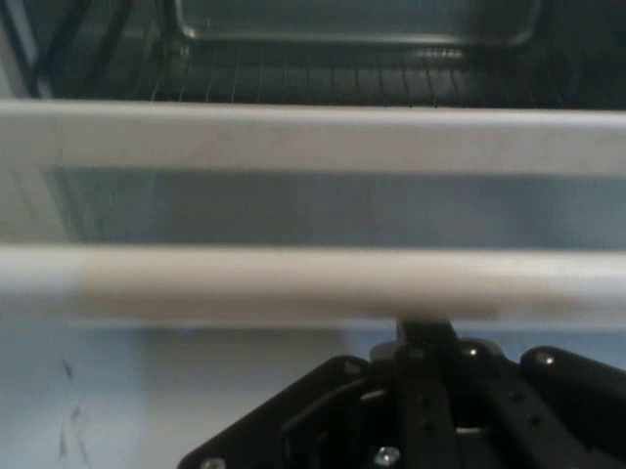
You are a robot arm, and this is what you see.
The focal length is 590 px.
[request] For this image, determine the depth of pixel (x=62, y=450).
[reply] Approximately 367 millimeters
[request] how far away is pixel (x=60, y=447) from the camera in this shot
[reply] Approximately 368 millimeters
[request] Give the 3D distance separating pixel (x=53, y=403) and pixel (x=127, y=388).
[reply] Approximately 46 millimeters
[request] So how far away from us is pixel (x=53, y=403) in this picture?
[reply] Approximately 386 millimeters
[request] please estimate depth for pixel (x=106, y=447)
[reply] Approximately 370 millimeters
[request] Tell me how far into the scene pixel (x=84, y=422) sits, measured from the camera.
[reply] Approximately 379 millimeters
